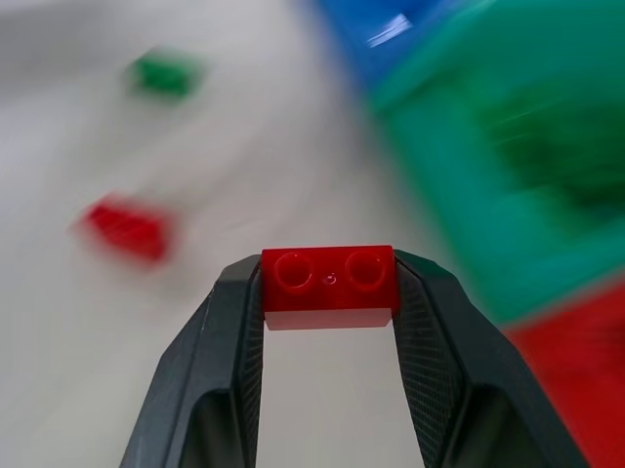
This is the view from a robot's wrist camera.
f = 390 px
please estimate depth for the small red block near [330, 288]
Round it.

Close to 9 cm.

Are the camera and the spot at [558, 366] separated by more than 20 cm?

nope

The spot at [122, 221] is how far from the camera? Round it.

Approximately 17 cm.

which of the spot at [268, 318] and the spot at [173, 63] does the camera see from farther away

The spot at [173, 63] is further away.

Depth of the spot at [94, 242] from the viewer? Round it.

It's 17 cm away.

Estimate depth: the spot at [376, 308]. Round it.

Roughly 9 cm from the viewpoint.

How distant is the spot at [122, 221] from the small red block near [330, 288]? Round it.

Estimated: 12 cm.

